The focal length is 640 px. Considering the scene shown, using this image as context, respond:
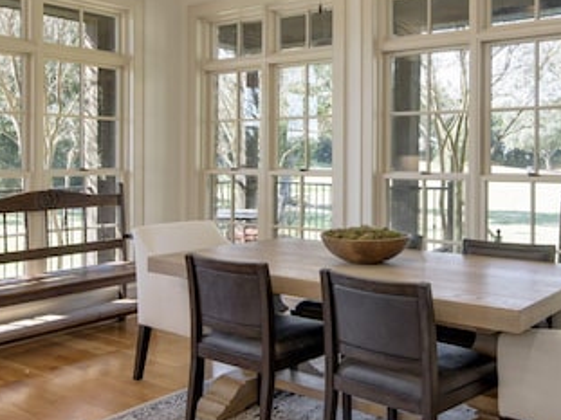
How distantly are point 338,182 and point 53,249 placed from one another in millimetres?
1881

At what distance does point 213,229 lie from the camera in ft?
13.1

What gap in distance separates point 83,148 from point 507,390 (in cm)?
370

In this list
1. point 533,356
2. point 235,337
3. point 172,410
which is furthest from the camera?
point 172,410

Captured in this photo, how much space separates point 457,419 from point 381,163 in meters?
1.77

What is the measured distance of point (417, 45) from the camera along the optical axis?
12.9 ft

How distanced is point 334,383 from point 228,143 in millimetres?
3209

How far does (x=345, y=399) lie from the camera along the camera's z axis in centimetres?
288

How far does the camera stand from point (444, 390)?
2103 mm

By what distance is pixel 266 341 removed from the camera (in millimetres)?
2504

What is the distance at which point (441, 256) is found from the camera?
2994 millimetres

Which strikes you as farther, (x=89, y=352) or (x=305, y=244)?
(x=89, y=352)

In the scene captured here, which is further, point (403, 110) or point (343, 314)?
point (403, 110)

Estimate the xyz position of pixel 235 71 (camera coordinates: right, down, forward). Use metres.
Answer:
(-0.34, -1.10, 5.11)

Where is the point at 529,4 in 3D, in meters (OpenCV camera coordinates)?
(1.43, -1.18, 3.47)

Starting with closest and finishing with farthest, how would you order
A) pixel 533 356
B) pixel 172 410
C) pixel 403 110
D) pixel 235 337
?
pixel 533 356 → pixel 235 337 → pixel 172 410 → pixel 403 110

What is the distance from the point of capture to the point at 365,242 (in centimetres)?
275

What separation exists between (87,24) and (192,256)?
2853 mm

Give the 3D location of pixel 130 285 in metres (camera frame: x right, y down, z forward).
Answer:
(-1.08, 0.55, 5.06)

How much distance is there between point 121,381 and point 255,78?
2399 mm

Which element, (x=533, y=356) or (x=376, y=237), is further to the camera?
(x=376, y=237)

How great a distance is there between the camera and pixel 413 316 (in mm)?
2025

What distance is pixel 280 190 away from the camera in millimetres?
4871
